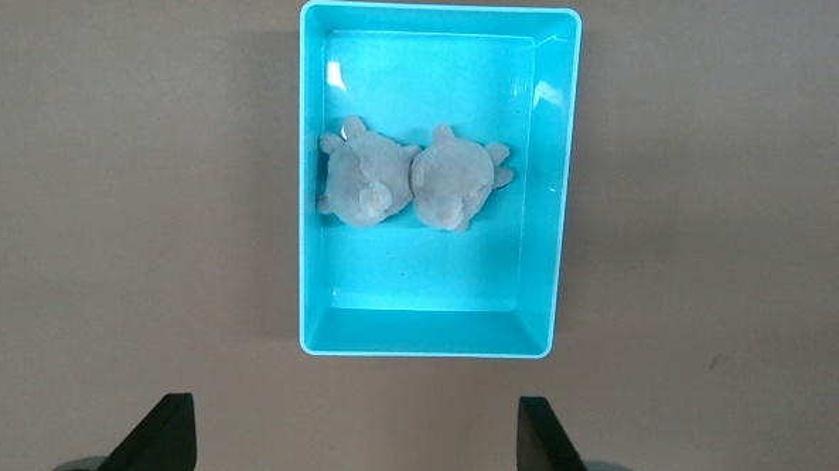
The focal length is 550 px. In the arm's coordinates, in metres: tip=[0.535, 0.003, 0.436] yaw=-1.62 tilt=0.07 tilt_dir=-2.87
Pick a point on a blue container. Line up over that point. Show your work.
Blue container: pixel (562, 173)
Going straight down, the gripper lands at: (371, 226)
Offset right in the picture ≈ 0.177 m
Offset up in the picture ≈ 0.049 m
Picture right, in the arm's axes = (cos(yaw), sin(yaw)) = (cos(-1.62), sin(-1.62)) = (-0.049, -0.999)
Picture up, in the arm's axes = (-sin(yaw), cos(yaw)) = (0.999, -0.049)
Move = offset right * picture right + offset up * picture up = 0.177 * (-0.049, -0.999) + 0.049 * (0.999, -0.049) = (0.040, -0.179) m
Target = tip + move = (0.535, 0.003) + (0.040, -0.179) = (0.575, -0.176) m
Length of the move = sqrt(0.040^2 + (-0.179)^2) = 0.183 m
Lined up already (within 0.02 m)? 0.183 >= 0.02, so no
